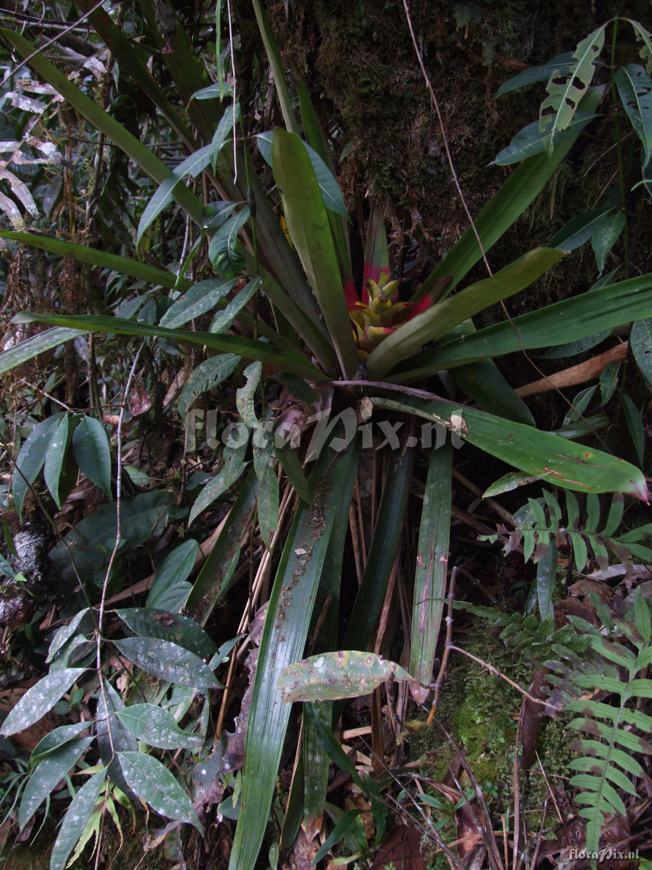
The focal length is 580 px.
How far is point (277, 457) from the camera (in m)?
0.595
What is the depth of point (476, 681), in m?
0.673
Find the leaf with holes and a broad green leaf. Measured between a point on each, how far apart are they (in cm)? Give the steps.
Leaf with holes: pixel (570, 86), depth ≈ 56.0 cm
Broad green leaf: pixel (186, 338), depth ≈ 57.4 cm
Difference across the image ≈ 44.8 cm
Depth difference = 57.4 - 56.0 = 1.4 cm
Straight-line distance = sqrt(difference across the image^2 + depth difference^2) = sqrt(44.8^2 + 1.4^2) = 44.8 cm
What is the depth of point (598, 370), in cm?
67.5
